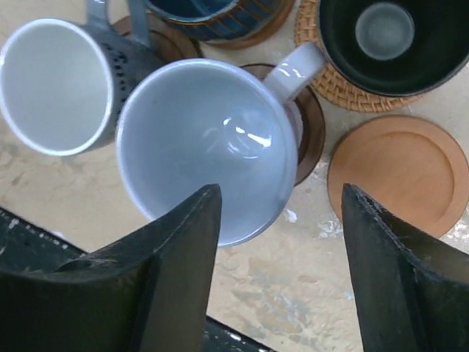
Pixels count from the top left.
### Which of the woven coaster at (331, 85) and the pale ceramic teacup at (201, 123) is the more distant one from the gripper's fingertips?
woven coaster

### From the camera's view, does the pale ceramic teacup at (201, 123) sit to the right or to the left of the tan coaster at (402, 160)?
left

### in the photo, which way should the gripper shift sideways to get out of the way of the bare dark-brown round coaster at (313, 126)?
left

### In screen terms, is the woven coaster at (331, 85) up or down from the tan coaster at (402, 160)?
up

